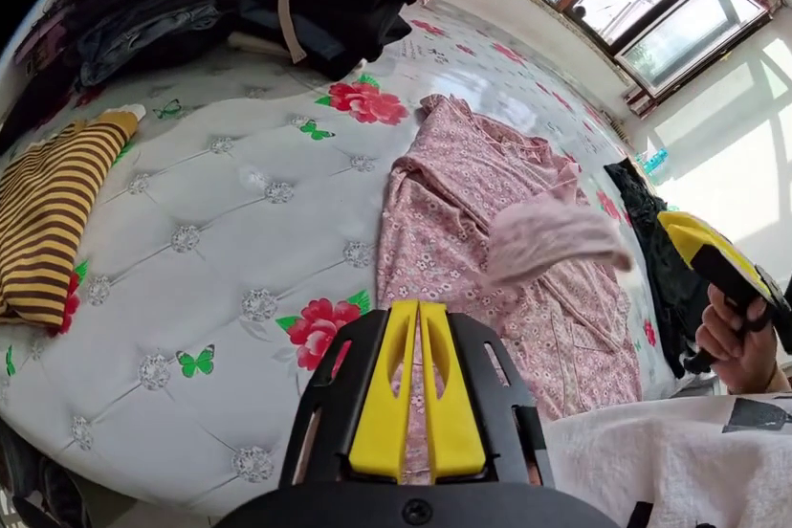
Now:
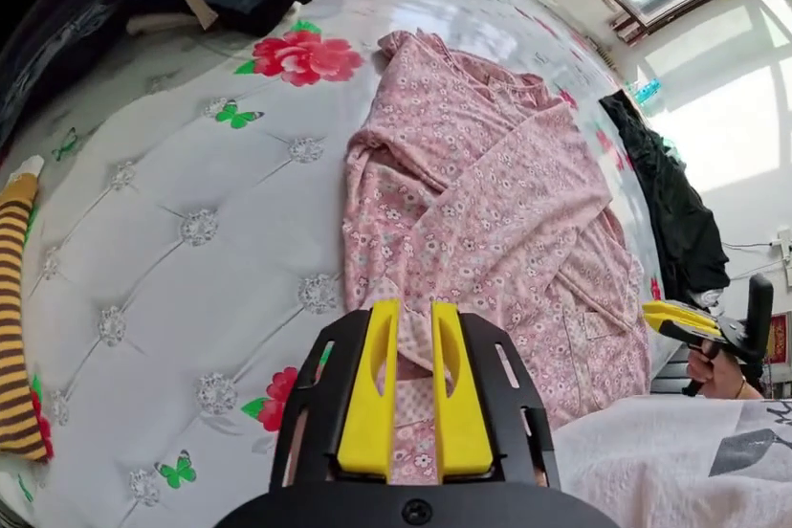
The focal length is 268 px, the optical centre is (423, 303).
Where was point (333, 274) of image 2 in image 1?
[370, 243]
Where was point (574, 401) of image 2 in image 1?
[559, 392]
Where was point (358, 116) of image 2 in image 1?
[401, 149]
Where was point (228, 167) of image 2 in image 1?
[305, 161]
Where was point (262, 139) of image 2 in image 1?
[332, 150]
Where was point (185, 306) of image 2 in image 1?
[255, 239]
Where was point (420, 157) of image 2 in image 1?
[443, 179]
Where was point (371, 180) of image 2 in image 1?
[406, 189]
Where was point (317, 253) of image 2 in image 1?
[361, 227]
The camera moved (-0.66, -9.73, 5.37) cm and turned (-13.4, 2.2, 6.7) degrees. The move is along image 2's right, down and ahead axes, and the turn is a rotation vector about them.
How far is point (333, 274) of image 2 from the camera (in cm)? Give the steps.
Same point in image 1: (370, 243)
Lens distortion: small
Without the rotation = (370, 243) rotated by (13.4, -2.2, -6.7) degrees = (343, 180)
Disparity in y = 180 - 274 = -94 px
Pixels from centre = 180 - 303 = -123 px
Depth = (focal length · move down - pixels from centre · move ahead) / disparity = (268 · (-9.73) - (-123) · 5.37) / (-94) = (-2607.64 - (-660.51)) / (-94) = -1947.13 / (-94) = 20.7 cm
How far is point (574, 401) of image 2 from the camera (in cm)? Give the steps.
Same point in image 1: (559, 392)
Lens distortion: too large to triangulate
Depth ≈ 27.8 cm
